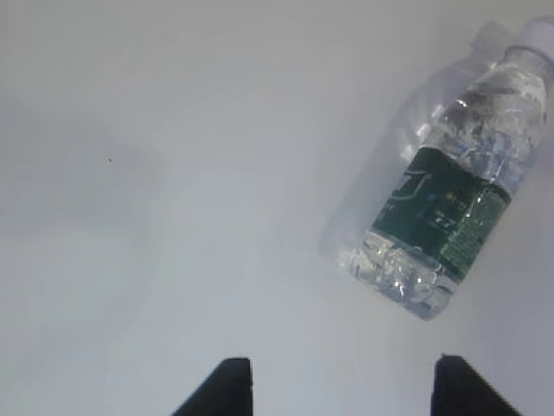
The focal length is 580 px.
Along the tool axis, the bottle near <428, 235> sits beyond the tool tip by 0.19m.
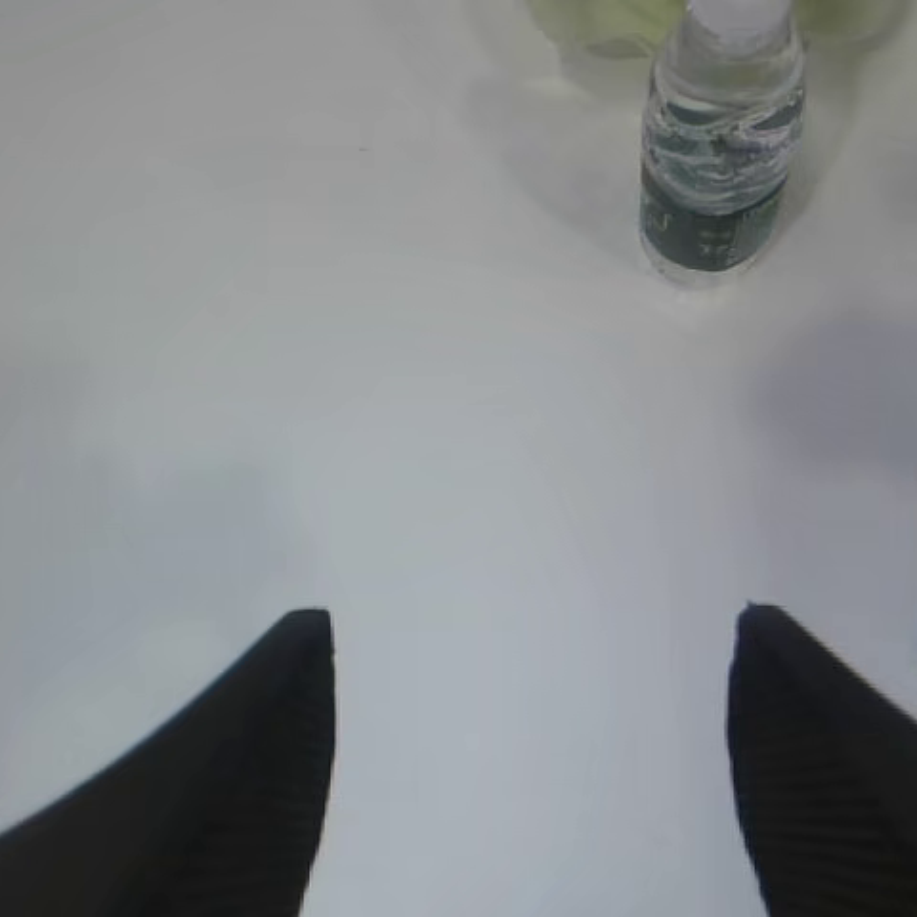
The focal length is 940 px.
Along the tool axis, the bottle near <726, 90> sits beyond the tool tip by 0.23m.
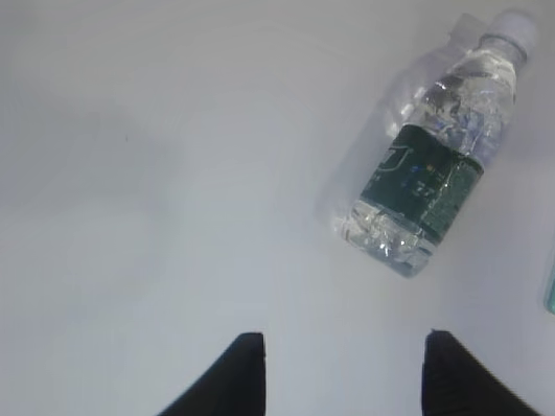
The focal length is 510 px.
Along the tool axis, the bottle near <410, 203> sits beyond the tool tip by 0.19m.
